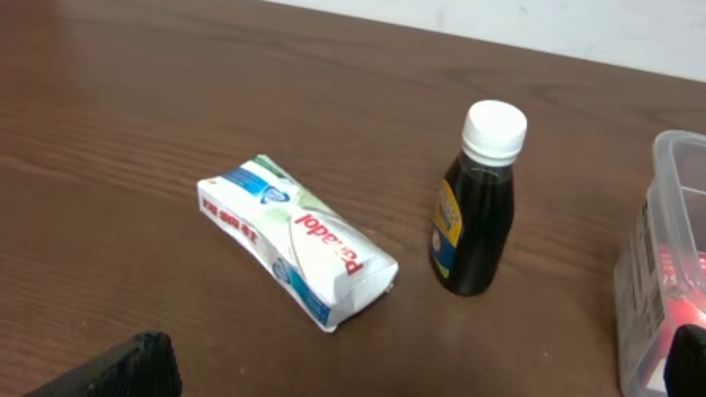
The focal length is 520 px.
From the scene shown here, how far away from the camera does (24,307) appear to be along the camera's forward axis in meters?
0.286

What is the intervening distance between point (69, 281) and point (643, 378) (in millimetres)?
296

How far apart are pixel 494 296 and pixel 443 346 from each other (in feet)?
0.160

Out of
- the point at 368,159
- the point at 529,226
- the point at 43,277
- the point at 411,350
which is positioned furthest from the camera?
the point at 368,159

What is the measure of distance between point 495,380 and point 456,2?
43.1 centimetres

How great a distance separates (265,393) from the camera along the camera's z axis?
25.3 centimetres

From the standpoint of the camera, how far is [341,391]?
255 millimetres

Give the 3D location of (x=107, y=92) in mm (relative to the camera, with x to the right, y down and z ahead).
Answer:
(-202, -88, 445)

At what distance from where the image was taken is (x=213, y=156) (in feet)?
1.275

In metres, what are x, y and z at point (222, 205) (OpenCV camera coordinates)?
(-0.074, 0.004, 0.307)

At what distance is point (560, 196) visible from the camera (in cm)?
37.1

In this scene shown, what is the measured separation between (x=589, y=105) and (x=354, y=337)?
0.343m

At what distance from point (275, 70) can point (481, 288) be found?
0.298 metres

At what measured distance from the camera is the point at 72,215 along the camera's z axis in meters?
0.337

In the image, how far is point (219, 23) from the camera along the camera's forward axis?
22.08 inches

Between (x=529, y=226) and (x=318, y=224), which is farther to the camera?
(x=529, y=226)

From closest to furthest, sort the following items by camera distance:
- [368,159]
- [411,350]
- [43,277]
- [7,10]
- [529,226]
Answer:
[411,350], [43,277], [529,226], [368,159], [7,10]

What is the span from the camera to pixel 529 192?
1.224ft

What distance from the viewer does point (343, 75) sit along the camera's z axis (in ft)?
1.604

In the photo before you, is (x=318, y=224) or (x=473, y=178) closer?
(x=473, y=178)

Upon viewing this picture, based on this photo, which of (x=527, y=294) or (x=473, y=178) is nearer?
(x=473, y=178)

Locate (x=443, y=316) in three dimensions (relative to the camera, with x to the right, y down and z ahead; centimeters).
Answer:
(5.1, 6.6, 28.8)

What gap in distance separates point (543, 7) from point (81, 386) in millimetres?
566
